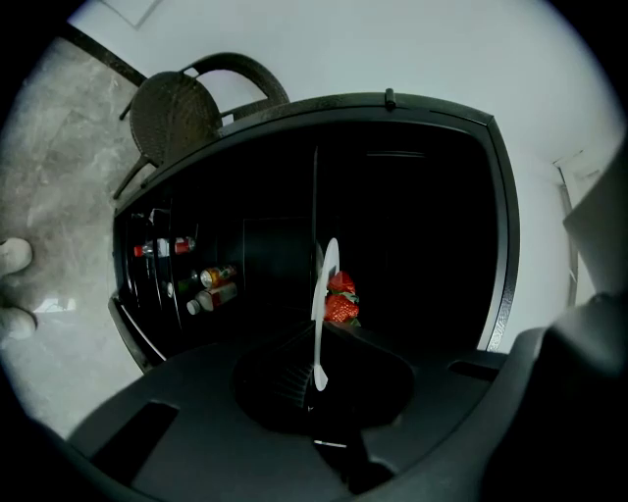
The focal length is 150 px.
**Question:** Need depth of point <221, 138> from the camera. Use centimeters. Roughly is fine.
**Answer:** Looks like 12 centimetres.

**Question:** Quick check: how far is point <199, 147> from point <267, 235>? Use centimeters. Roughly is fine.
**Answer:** I get 30 centimetres.

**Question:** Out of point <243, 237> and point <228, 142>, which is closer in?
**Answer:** Point <228, 142>, by the look of it.

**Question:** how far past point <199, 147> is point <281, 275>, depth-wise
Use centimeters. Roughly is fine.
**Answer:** I'd say 30 centimetres.

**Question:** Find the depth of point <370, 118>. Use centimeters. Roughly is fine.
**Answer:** About 9 centimetres from the camera.

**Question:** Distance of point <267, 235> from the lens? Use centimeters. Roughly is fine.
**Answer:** Roughly 42 centimetres.

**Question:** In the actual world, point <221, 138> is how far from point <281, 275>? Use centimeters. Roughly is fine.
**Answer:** 36 centimetres

